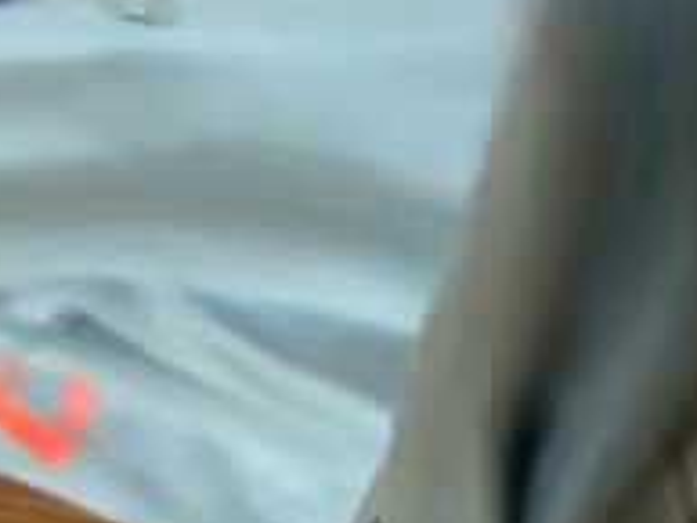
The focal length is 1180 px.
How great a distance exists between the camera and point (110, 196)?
0.877ft

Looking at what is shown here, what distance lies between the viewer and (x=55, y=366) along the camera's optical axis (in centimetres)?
29.7

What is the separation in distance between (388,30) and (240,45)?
0.117 feet

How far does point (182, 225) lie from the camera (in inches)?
10.22

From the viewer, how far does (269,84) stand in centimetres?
25.6

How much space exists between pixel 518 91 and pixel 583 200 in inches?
1.42

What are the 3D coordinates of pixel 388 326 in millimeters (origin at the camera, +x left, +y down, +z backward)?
(-9, 13, -242)

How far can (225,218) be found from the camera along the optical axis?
256 millimetres

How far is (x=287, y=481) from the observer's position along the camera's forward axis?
274 millimetres

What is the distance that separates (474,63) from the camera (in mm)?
232

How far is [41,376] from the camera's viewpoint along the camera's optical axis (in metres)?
0.30

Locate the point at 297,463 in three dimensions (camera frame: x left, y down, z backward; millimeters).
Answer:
(10, 44, -268)

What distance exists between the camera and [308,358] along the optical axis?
25.4 cm

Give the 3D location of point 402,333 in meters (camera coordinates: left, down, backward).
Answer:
(-0.012, 0.014, -0.242)
